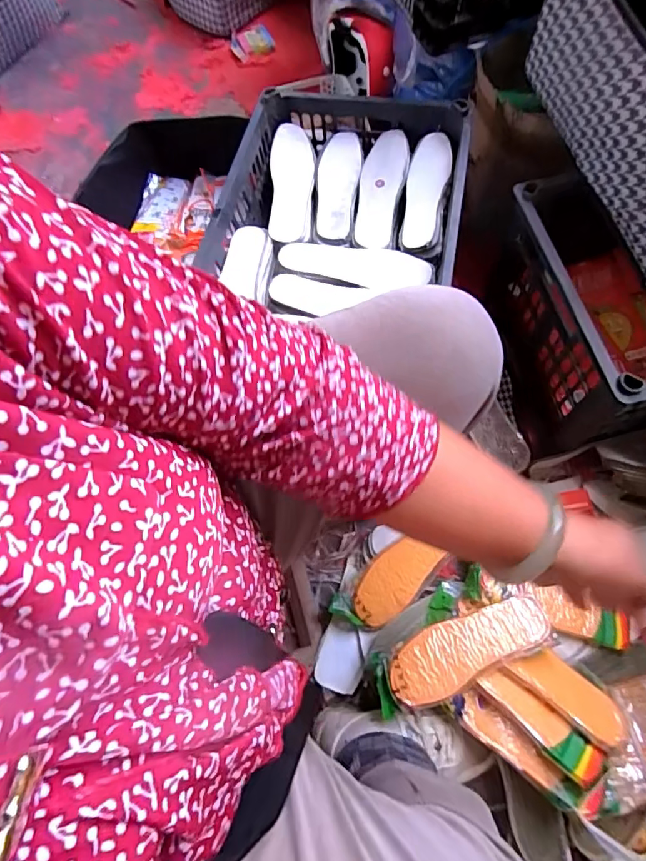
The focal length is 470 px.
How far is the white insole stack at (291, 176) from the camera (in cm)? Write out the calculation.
Edges: (291, 123), (289, 243)
True size ≈ 19.8 cm
Size in pixels = sqrt((291 - 289)^2 + (243 - 123)^2) = 120 px
Distance = focal length * true size / size in pixels = 470 * 19.8 / 120 = 77.5 cm
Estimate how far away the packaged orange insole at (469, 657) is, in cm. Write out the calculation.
Edges: (391, 692), (538, 606)
True size ≈ 20.9 cm
Size in pixels = sqrt((538 - 391)^2 + (692 - 606)^2) = 170 px
Distance = focal length * true size / size in pixels = 470 * 20.9 / 170 = 57.8 cm
